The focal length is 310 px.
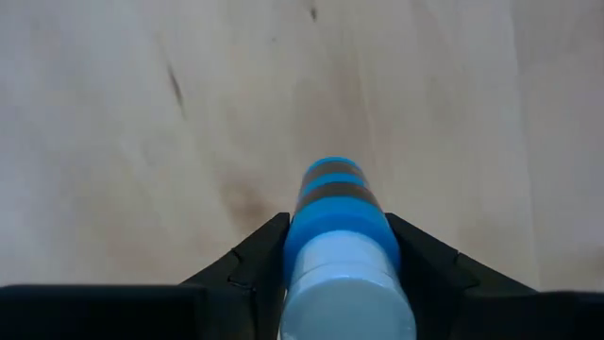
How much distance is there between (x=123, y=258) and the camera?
219 millimetres

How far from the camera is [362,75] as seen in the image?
169 mm

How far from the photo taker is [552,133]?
0.174m

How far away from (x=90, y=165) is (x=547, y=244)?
0.303 metres

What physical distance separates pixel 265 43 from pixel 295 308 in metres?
0.145

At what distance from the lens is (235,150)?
0.188 meters

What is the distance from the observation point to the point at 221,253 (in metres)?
0.213

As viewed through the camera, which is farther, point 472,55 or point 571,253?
point 571,253

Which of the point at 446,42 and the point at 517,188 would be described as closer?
the point at 446,42

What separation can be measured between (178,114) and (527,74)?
0.198 meters

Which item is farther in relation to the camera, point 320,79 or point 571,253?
point 571,253

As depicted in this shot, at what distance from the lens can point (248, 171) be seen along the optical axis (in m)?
0.192

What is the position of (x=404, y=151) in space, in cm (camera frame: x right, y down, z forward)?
(5.9, -1.3, 18.2)

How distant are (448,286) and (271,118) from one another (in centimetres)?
14.0

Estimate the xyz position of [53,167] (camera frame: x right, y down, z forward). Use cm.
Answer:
(-16.5, -0.4, 19.8)

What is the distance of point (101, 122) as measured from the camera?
0.187m

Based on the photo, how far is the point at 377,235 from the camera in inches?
3.19
